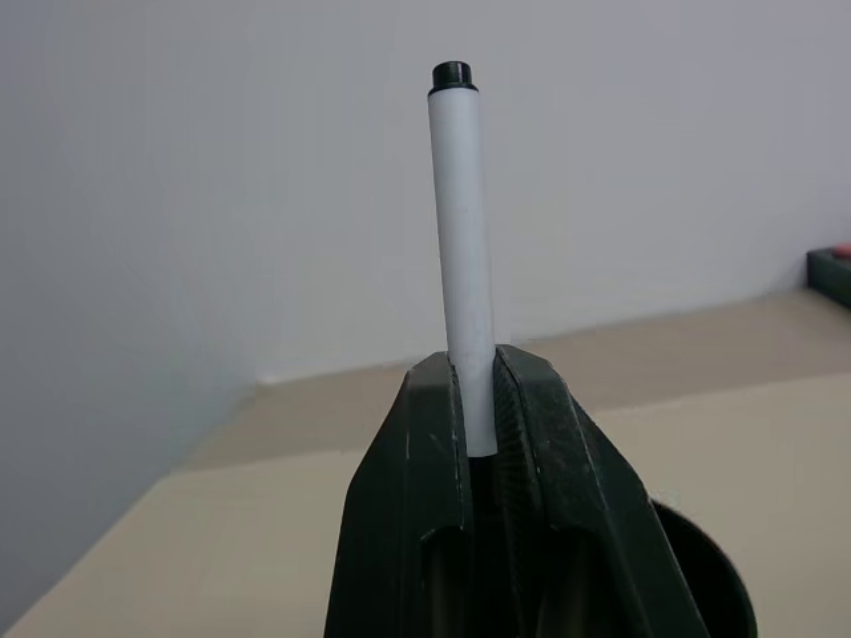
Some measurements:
Question: Depth to the white marker at x=454, y=99, please.
A) 90 mm
B) 63 mm
Answer: A)

Question: What's your best estimate of how long the white marker at x=454, y=99 is?
A) 34 mm
B) 70 mm
Answer: B)

